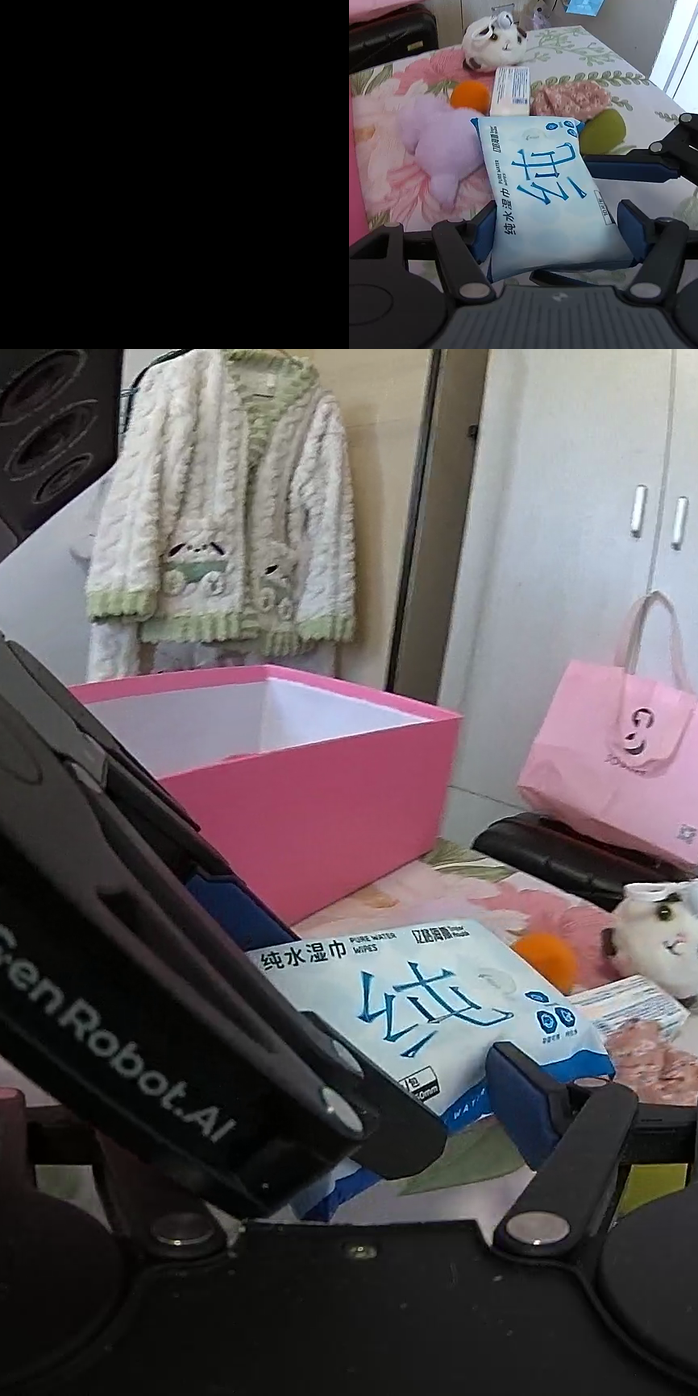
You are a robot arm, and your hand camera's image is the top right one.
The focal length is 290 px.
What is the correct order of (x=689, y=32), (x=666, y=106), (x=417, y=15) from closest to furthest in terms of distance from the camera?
(x=666, y=106)
(x=689, y=32)
(x=417, y=15)

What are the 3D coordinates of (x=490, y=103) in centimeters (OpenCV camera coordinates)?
(-3.5, -7.1, 29.2)

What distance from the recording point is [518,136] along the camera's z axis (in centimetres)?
17.5

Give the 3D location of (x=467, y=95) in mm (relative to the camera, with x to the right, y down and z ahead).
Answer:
(-56, -76, 276)

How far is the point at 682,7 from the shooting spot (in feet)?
1.77

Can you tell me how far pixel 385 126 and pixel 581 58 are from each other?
0.914 feet

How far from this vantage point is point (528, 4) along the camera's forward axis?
3.471 feet

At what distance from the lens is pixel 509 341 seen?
4.8 centimetres

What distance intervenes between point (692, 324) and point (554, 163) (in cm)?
12.5

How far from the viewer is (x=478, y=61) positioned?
0.32 metres

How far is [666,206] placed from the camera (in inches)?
9.79

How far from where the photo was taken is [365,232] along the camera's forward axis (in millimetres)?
208

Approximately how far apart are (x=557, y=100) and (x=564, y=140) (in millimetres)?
96

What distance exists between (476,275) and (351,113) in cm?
30.7

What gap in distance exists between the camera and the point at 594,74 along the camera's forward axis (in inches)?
14.39

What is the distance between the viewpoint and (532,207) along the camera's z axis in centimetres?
14.8

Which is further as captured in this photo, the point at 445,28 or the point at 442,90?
the point at 445,28

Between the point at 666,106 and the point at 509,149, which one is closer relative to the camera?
the point at 509,149

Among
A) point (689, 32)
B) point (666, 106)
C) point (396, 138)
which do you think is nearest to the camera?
point (396, 138)

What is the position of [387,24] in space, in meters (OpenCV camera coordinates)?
(-0.402, -0.410, 0.687)

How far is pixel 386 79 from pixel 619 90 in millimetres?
307

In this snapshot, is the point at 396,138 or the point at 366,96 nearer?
the point at 396,138
